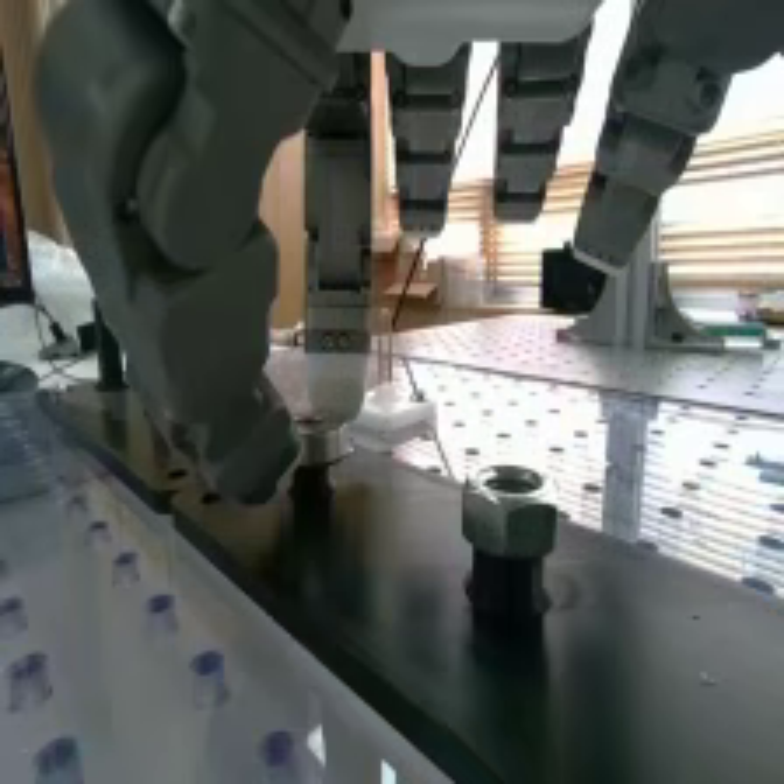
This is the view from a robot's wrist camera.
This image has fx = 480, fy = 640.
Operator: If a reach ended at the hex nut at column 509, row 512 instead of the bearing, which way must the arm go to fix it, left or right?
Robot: left
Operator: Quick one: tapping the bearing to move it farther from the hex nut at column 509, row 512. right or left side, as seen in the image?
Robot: right
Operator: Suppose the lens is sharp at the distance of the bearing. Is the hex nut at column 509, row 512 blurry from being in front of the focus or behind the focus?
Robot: in front of the focus
